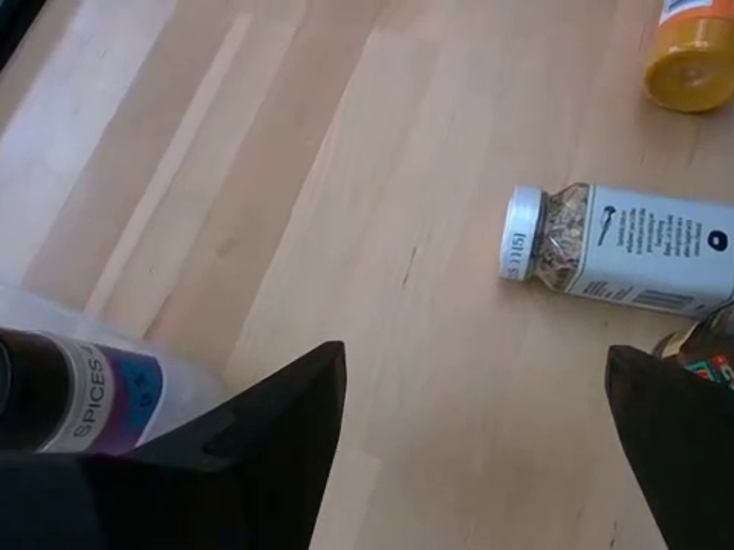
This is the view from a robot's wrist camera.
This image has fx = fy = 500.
The spot at (38, 101) is how far from the spot at (19, 126)? Report lengths in inches. Leave out the unit.
Answer: 0.8
What is the distance between the camera and the orange bottle near (705, 55)? Report lengths in inches. Leave out the unit.
Answer: 8.7
How far away from the viewer does the dark jar near (17, 388) sit? Report lengths in inches. Leave out the unit.
Answer: 6.3
How far is the spot at (561, 420) from where the picture was taken? Report lengths in inches. Leave out the unit.
Answer: 8.9
Depth comparison between the spot at (38, 101) and the spot at (540, 148): which is farther?
Answer: spot at (38, 101)
Depth reading at the spot at (537, 521)? Report lengths in inches. Leave out the unit.
Answer: 8.5
